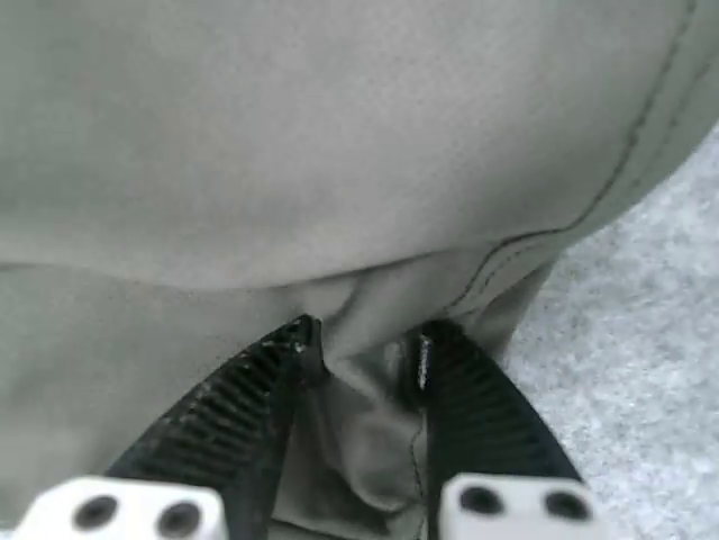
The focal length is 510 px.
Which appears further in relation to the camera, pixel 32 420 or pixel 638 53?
pixel 32 420

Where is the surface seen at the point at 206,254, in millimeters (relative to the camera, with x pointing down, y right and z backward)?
(-2, -32, -112)

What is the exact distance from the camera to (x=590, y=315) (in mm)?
116

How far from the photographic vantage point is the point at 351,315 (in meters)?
0.115

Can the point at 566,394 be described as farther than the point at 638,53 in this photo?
Yes

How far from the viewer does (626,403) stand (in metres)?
0.129

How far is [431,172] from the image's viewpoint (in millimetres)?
93

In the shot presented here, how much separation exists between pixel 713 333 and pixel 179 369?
0.129m

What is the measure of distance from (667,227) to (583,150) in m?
0.031

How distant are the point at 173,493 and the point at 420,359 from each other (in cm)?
6.1

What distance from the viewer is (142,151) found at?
0.102 m

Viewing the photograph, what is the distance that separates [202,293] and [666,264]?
104 millimetres

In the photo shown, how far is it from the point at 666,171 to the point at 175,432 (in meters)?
0.100

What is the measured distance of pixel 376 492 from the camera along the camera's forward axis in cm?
13.5

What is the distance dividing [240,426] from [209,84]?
0.063 meters

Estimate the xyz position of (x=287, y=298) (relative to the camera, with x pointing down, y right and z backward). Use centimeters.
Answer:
(0.8, -1.6, -12.1)

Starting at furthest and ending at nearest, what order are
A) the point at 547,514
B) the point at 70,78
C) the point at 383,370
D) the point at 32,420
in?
the point at 32,420
the point at 383,370
the point at 70,78
the point at 547,514

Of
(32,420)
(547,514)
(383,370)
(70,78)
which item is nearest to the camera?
(547,514)

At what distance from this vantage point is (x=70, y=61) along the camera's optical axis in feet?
0.313

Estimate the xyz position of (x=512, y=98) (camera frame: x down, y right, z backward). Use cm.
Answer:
(-2.7, 2.6, -8.5)

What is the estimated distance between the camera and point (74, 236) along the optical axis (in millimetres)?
115

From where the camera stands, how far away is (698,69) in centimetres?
8.3
